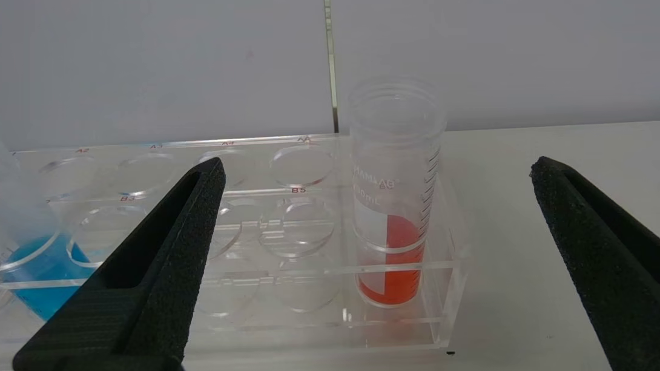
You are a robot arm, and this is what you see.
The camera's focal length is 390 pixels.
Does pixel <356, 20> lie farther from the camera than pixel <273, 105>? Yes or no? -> No.
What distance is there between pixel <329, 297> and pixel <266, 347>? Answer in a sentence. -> The vector from pixel <329, 297> to pixel <266, 347> has a length of 1.7 in.
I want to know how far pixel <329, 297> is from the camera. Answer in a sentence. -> From the viewpoint of this photo, pixel <329, 297> is 8.9 in away.
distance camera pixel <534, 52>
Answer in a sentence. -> Measured from the camera, pixel <534, 52> is 11.2 in away.
